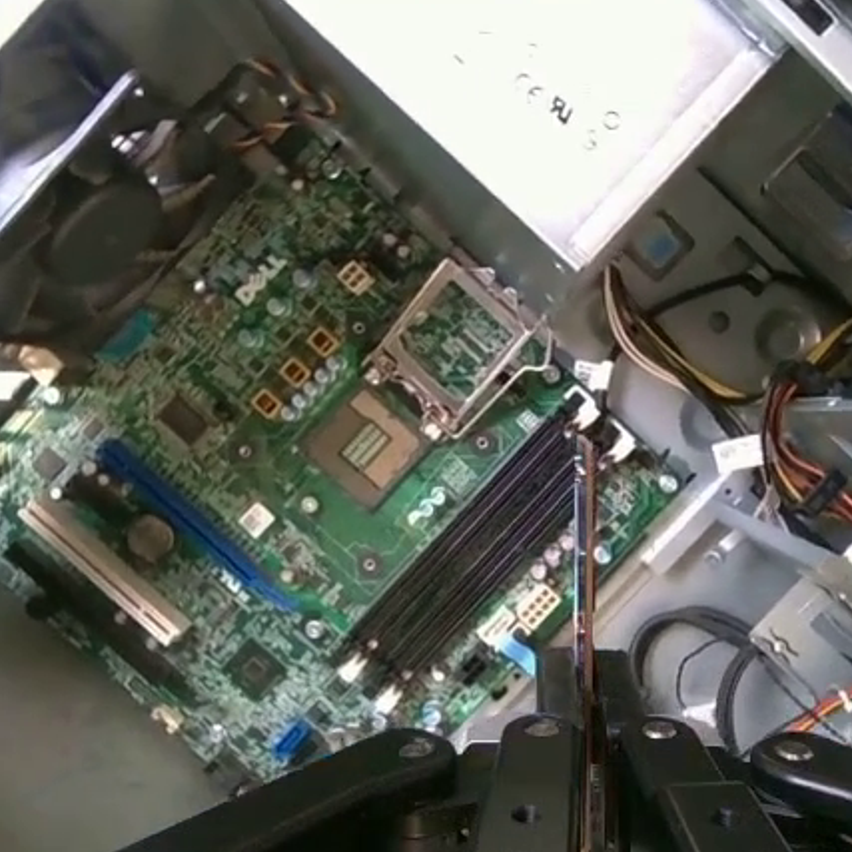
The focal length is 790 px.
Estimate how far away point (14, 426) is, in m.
0.351
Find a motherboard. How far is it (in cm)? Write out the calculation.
Position in the image: (290, 511)
Endpoints: (136, 699), (494, 286)
Apparent span = sqrt((494 - 136)^2 + (699 - 286)^2) = 547 px
True span: about 24.8 cm
Depth = focal length * true span / apparent span = 790 * 24.8 / 547 = 35.8 cm
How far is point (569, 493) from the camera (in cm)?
35.2
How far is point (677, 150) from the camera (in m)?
0.208
